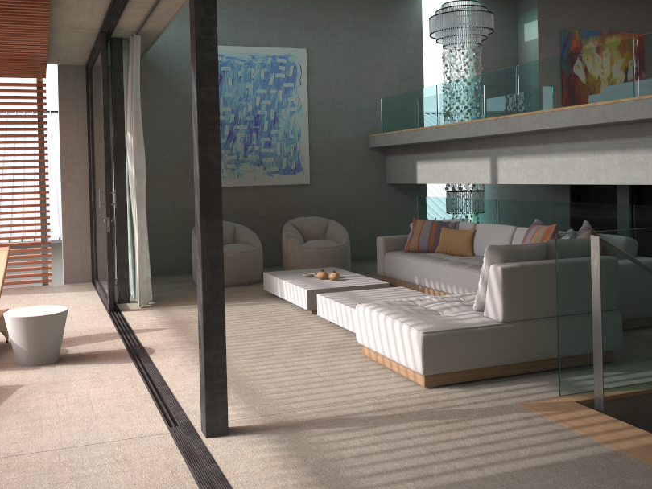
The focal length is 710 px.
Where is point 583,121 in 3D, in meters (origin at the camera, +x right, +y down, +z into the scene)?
(2.44, -1.17, 6.78)

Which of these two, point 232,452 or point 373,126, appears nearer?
point 232,452

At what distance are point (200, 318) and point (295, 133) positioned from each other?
7.06 m

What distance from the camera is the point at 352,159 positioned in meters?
11.0

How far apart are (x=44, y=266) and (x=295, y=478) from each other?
23.7 ft

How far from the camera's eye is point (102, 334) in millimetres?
6416

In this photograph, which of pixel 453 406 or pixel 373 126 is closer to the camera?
pixel 453 406

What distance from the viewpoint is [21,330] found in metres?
5.29

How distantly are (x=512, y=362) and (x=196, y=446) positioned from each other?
2.19 metres

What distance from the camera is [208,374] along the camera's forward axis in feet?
12.5

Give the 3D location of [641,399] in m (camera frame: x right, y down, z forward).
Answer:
(1.92, 0.94, 4.55)

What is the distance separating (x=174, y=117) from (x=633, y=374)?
23.4ft

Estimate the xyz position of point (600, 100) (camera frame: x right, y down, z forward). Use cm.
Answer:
(262, -138, 685)

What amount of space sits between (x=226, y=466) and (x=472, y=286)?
412cm

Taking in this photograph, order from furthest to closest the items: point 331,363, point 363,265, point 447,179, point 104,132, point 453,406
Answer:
point 363,265 → point 447,179 → point 104,132 → point 331,363 → point 453,406

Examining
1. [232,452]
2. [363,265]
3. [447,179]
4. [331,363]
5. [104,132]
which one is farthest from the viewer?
[363,265]

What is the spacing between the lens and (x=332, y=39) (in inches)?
421

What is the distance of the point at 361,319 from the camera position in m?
5.32

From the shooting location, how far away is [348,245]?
952cm

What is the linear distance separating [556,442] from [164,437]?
6.65ft

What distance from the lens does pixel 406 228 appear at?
451 inches

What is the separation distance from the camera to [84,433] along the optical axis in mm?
3965

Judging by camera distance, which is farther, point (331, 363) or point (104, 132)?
point (104, 132)
